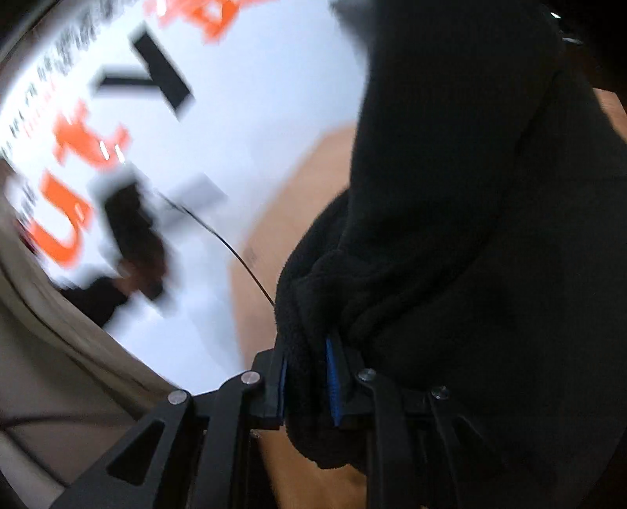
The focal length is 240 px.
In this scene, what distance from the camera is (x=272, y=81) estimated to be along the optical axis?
0.86 metres

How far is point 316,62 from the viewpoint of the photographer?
0.88 m

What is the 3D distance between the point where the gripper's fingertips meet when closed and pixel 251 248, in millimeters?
778

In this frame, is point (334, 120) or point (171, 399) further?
point (334, 120)

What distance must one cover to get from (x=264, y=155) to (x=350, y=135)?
0.44 meters

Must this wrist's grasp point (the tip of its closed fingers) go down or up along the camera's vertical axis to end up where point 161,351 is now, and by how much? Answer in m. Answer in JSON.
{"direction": "down", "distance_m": 0.376}

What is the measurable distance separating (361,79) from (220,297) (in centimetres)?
135.0

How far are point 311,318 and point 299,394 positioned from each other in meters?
0.03

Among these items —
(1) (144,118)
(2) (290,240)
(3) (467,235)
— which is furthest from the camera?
(1) (144,118)

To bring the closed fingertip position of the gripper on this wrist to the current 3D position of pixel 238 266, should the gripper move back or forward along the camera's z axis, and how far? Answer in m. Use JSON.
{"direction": "forward", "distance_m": 0.776}

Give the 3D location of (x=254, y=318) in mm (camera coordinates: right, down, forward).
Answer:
(-115, 107, 523)

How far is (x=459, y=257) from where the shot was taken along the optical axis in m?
0.10

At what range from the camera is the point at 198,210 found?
944mm

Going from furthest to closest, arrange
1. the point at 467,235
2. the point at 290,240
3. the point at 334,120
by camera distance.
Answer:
the point at 334,120
the point at 290,240
the point at 467,235

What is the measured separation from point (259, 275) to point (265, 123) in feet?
2.36

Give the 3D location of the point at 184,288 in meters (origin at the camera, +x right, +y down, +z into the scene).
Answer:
(-0.555, 0.081, 1.012)

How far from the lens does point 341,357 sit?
0.09m

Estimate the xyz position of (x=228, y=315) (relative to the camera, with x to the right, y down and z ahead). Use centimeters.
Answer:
(-37.7, 21.7, 112.2)

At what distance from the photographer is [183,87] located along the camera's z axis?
731 mm

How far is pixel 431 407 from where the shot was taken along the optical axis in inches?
2.41

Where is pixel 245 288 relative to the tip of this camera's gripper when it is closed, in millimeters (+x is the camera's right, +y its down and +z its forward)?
(-176, 15, 561)

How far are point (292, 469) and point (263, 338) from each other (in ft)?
0.84

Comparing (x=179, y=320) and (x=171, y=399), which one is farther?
(x=179, y=320)

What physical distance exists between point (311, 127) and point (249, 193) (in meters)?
0.43

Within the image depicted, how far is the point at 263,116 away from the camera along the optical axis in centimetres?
90.7

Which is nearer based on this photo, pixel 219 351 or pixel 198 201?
pixel 198 201

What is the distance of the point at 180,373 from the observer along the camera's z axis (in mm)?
1101
